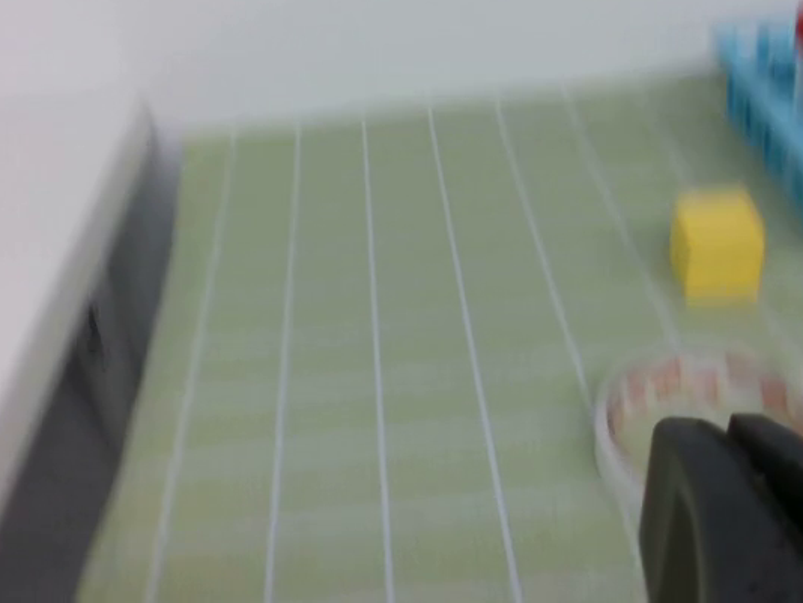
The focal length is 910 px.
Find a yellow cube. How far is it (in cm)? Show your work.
Position in the image: (715, 242)
Endpoints: (669, 251), (764, 241)
Span in pixels = sqrt((764 - 669)**2 + (251 - 241)**2) = 96 px
Actual span ~ 4.8 cm
Depth = focal length * actual span / span in pixels = 910 * 4.8 / 96 = 45.5 cm
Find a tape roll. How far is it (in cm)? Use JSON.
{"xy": [703, 402], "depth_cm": 42.5}
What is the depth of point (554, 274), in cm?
51.9
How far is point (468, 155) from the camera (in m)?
0.645
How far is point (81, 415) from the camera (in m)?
0.725
